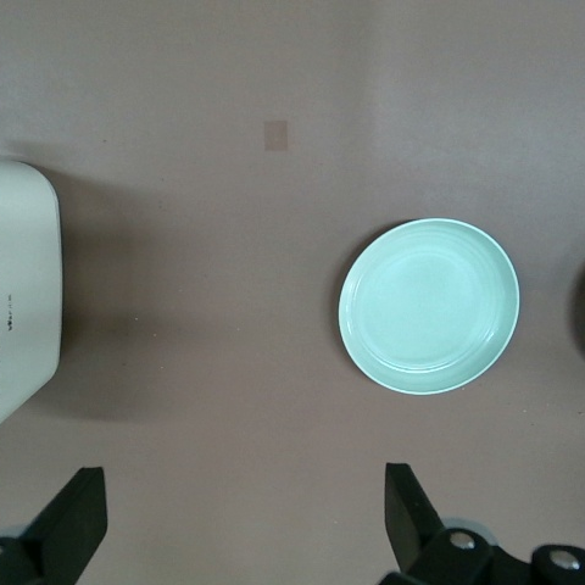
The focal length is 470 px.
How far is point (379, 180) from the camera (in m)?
0.50
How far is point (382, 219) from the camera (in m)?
0.51
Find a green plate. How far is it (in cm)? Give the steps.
Position in the image: (429, 299)
Endpoints: (339, 305), (518, 305)
Apparent size = 518 - 339 = 179 px
Physical size: about 19.8 cm
Distance from the camera = focal length * physical size / apparent size = 470 * 19.8 / 179 = 52.0 cm
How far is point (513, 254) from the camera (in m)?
0.52
